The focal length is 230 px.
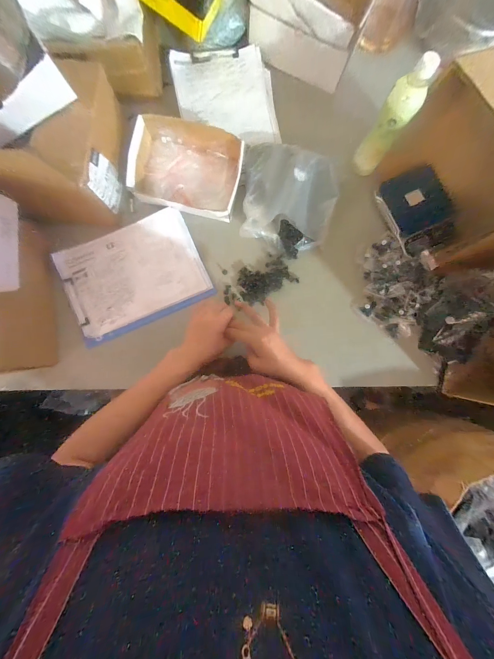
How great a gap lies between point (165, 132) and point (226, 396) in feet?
2.005

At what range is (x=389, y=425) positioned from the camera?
60.2 centimetres

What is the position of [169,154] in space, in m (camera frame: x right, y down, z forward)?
(-0.180, -0.407, 0.536)

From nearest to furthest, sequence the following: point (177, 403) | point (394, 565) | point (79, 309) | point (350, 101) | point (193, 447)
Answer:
point (394, 565), point (193, 447), point (177, 403), point (79, 309), point (350, 101)

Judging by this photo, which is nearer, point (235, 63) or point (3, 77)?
point (3, 77)

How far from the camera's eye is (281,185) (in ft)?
1.708

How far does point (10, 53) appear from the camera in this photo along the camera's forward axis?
0.342m

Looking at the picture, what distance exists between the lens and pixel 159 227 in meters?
0.530

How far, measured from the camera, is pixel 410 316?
534mm

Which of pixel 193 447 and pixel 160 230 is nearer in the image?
pixel 193 447

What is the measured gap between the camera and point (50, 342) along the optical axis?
49.5 centimetres

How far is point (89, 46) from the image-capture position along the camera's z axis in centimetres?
46.7

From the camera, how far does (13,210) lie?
0.381 metres

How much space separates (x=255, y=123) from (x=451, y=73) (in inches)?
15.08

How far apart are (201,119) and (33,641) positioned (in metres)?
0.800

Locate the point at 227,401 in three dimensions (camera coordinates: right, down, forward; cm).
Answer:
(-2.4, 8.8, 28.2)

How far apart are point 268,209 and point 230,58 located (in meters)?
0.413

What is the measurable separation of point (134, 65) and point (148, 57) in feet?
0.139

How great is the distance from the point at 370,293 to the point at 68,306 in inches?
27.30

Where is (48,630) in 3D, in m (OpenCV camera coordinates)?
(-0.109, 0.165, 0.127)

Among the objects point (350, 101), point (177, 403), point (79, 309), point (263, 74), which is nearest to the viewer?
point (177, 403)

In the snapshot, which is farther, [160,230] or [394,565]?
[160,230]

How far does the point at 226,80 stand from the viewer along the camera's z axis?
0.568 m
